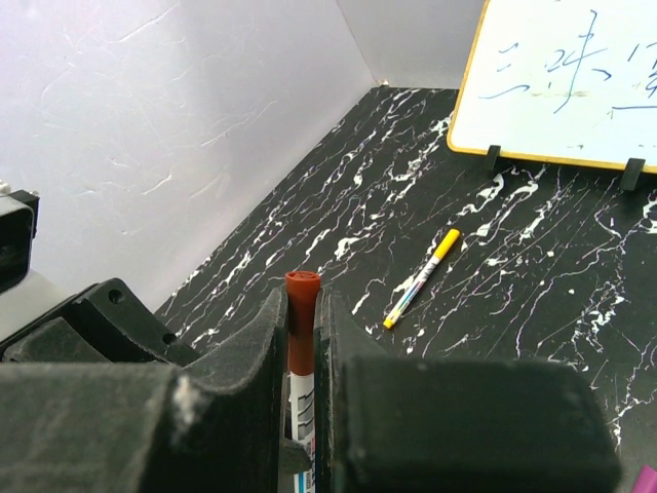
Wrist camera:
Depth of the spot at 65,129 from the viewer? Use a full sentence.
The camera sees the spot at 65,129 at a depth of 57.4cm.
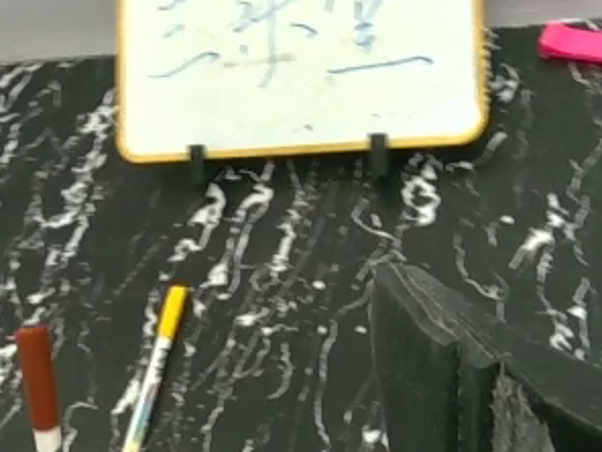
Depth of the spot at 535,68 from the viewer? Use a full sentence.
The camera sees the spot at 535,68 at a depth of 63.6cm.
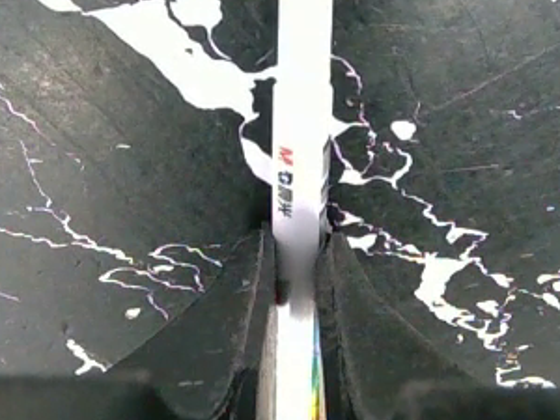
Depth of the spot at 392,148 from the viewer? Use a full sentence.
The camera sees the spot at 392,148 at a depth of 13.6cm.
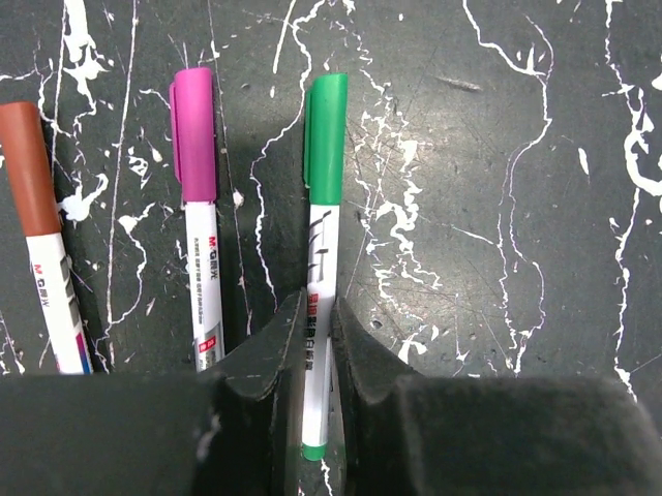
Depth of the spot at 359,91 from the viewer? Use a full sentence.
The camera sees the spot at 359,91 at a depth of 14.0cm.
